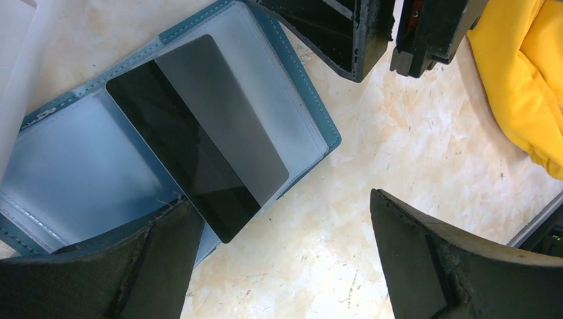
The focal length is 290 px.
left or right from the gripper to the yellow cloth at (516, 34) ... Right
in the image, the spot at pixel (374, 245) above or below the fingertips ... Below
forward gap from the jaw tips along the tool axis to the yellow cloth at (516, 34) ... 11 centimeters
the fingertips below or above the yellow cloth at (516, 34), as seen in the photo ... Below
